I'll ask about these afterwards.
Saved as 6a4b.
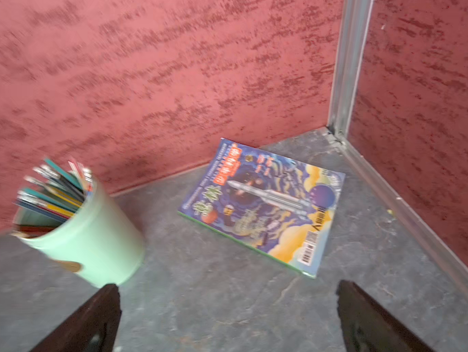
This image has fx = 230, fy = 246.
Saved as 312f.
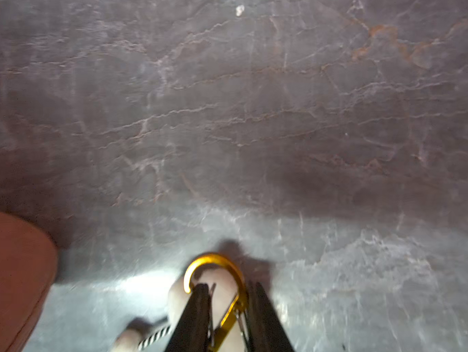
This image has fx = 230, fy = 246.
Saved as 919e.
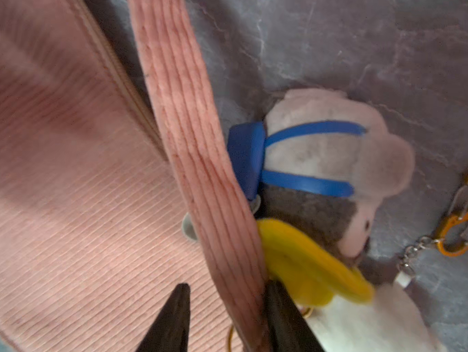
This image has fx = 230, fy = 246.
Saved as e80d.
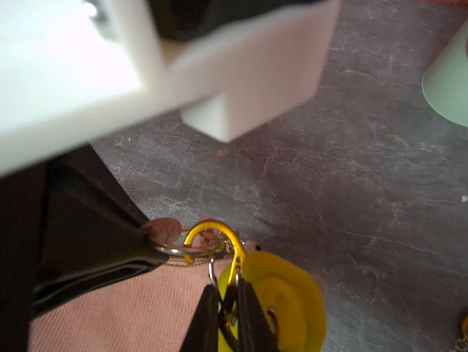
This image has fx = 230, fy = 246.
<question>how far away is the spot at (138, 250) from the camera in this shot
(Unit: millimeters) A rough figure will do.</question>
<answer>Roughly 90 millimeters.</answer>
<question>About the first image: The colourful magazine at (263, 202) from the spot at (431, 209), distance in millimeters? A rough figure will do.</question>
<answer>Roughly 271 millimeters in a straight line.</answer>
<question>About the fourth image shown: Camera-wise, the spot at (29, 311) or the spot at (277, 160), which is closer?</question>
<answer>Looks like the spot at (29, 311).</answer>
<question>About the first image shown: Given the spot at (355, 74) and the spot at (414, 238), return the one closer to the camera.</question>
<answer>The spot at (414, 238) is the nearer one.</answer>
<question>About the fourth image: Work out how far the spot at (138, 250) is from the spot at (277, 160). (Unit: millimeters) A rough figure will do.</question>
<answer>Just about 230 millimeters.</answer>
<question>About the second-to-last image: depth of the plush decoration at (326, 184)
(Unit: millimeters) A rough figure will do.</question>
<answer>Around 83 millimeters.</answer>
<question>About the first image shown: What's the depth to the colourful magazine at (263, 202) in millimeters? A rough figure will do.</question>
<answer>419 millimeters.</answer>
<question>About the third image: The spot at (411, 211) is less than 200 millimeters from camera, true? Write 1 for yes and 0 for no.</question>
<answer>1</answer>
